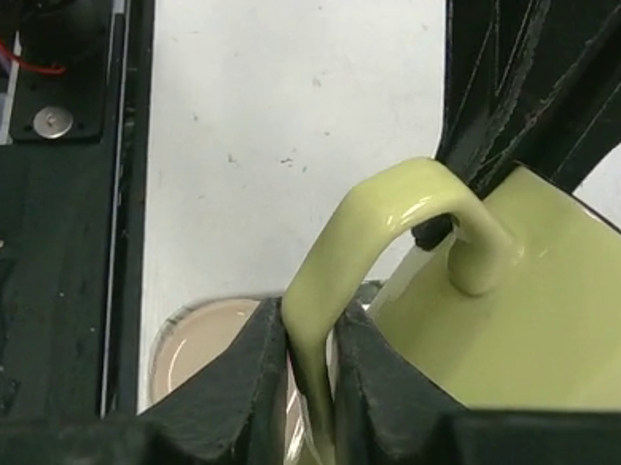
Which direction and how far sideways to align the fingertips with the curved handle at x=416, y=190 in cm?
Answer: 1.9 cm right
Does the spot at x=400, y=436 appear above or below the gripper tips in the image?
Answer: below
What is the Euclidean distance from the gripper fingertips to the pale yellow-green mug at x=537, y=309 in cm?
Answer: 5.2 cm
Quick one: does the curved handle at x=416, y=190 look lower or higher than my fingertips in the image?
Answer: higher
